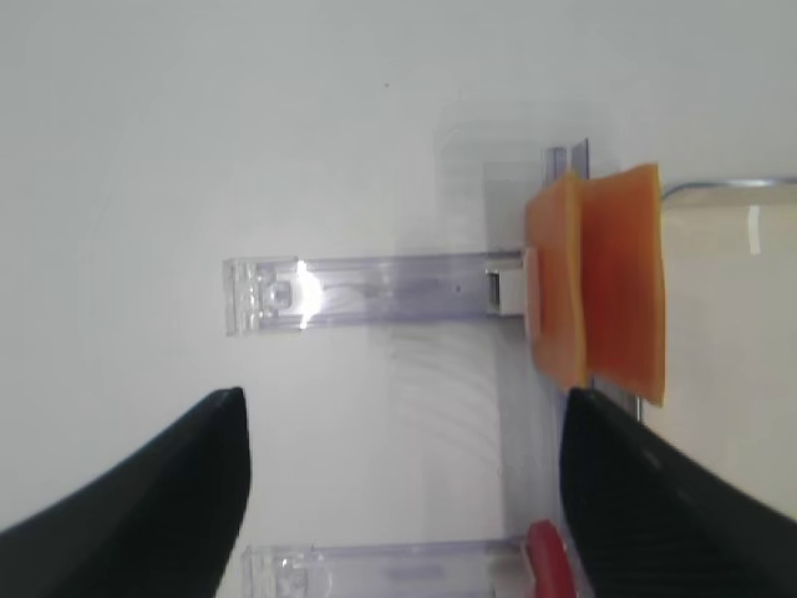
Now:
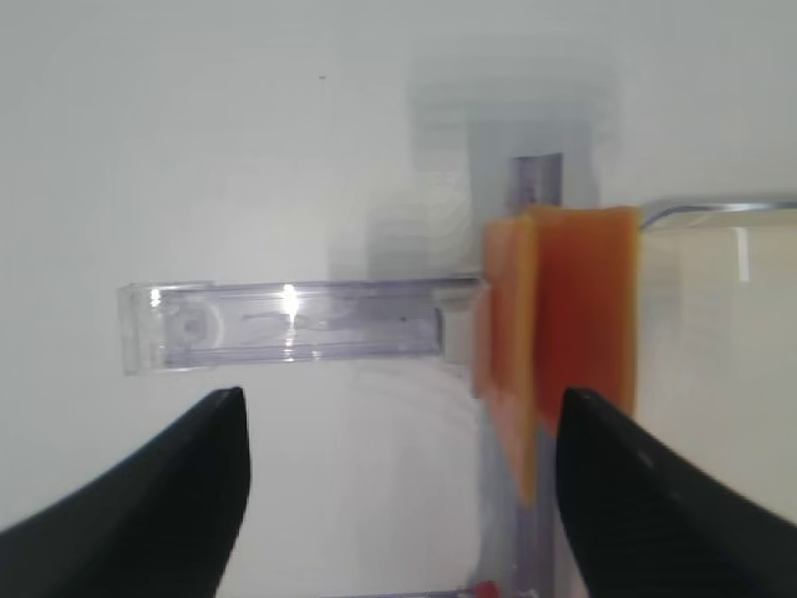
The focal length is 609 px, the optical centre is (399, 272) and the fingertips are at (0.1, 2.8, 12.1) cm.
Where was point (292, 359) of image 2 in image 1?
[365, 323]
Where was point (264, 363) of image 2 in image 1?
[341, 327]
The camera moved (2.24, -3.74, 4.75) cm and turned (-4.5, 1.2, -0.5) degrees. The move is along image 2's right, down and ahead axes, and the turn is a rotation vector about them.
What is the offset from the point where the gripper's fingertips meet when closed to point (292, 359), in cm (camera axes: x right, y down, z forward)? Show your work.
Match in image 1: (365, 323)
Lens distortion: small
Without the rotation = (365, 323) rotated by (4.5, -1.2, 0.5) degrees = (352, 275)
Parallax in y = 275 - 359 = -84 px
Pixels from centre = 275 - 272 = 3 px
Depth = (focal length * move down - pixels from centre * move ahead) / parallax = (609 * (-3.74) - 3 * 4.75) / (-84) = (-2277.66 - 14.25) / (-84) = -2291.91 / (-84) = 27.3 cm
Right of the camera = (x - centre x) * depth / focal length = (292 - 399) * 27.3 / 609 = -4.8 cm
Down from the camera = (y - centre y) * depth / focal length = (359 - 272) * 27.3 / 609 = 3.9 cm
Offset = (right, down, depth) - fingertips = (-4.8, 3.9, 27.3) - (0.1, 2.8, 12.1) = (-4.9, 1.1, 15.2) cm
Between the fingers? no
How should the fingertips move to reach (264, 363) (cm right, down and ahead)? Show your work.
Match in image 1: (341, 327)
Lens distortion: small
Without the rotation = (341, 327) rotated by (4.5, -1.2, 0.5) degrees = (328, 279)
Parallax in y = 279 - 363 = -84 px
Pixels from centre = 279 - 272 = 7 px
Depth = (focal length * move down - pixels from centre * move ahead) / parallax = (609 * (-3.74) - 7 * 4.75) / (-84) = (-2277.66 - 33.25) / (-84) = -2310.91 / (-84) = 27.5 cm
Right of the camera = (x - centre x) * depth / focal length = (264 - 399) * 27.5 / 609 = -6.1 cm
Down from the camera = (y - centre y) * depth / focal length = (363 - 272) * 27.5 / 609 = 4.1 cm
Offset = (right, down, depth) - fingertips = (-6.1, 4.1, 27.5) - (0.1, 2.8, 12.1) = (-6.2, 1.3, 15.4) cm
Between the fingers? no
